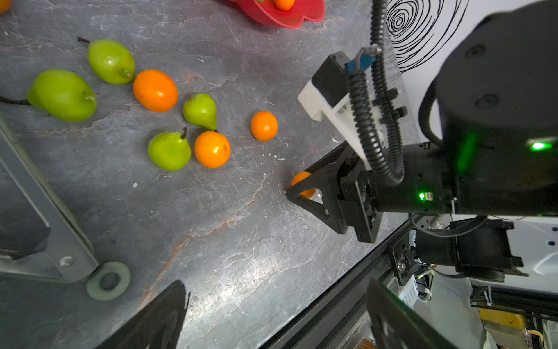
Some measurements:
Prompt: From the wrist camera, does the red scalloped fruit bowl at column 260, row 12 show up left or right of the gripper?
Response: Should be left.

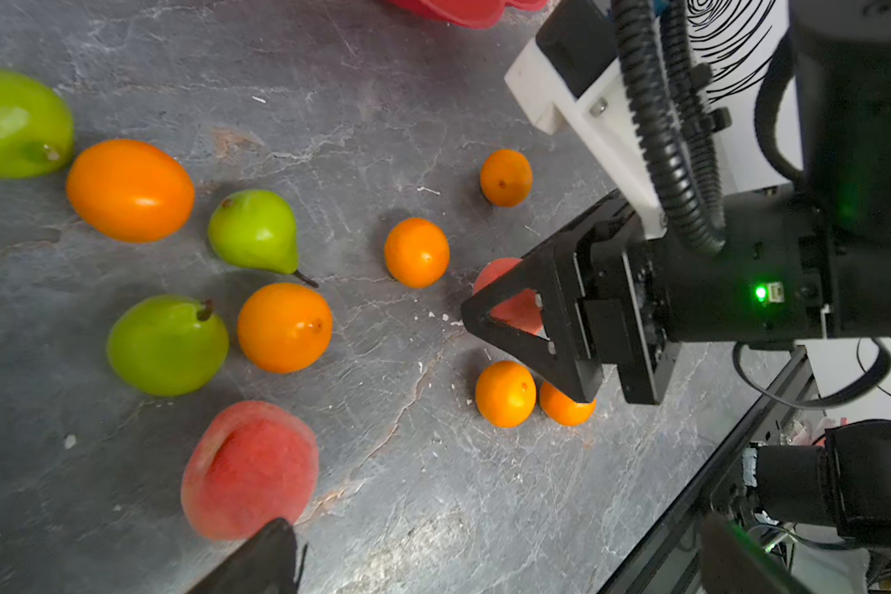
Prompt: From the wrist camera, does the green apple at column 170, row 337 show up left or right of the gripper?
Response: Should be left.

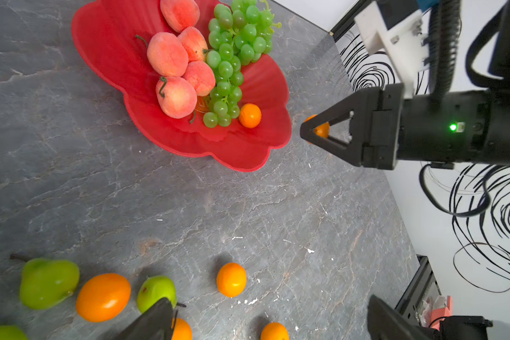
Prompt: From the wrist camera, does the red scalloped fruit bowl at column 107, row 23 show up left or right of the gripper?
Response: Should be left.

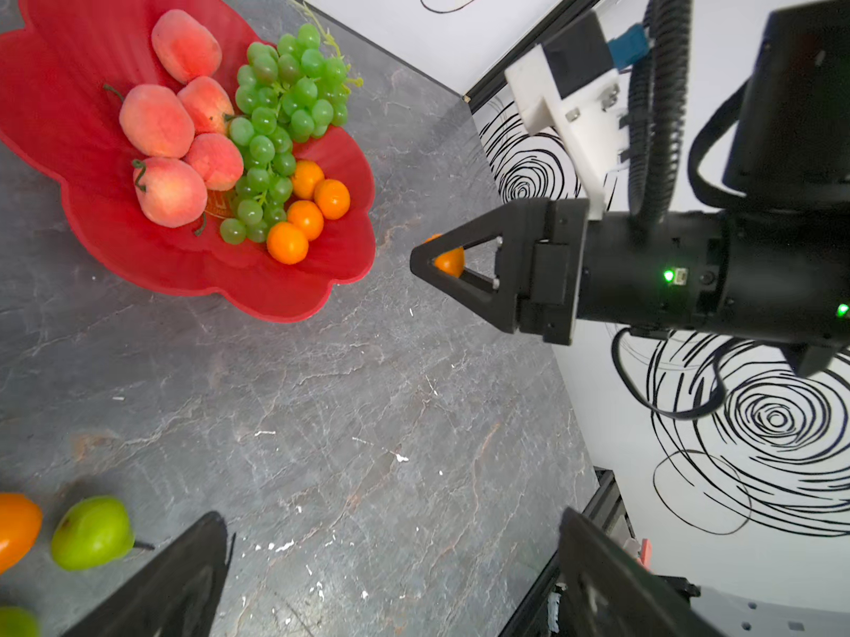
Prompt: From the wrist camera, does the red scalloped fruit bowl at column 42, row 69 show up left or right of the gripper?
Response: Should be left.

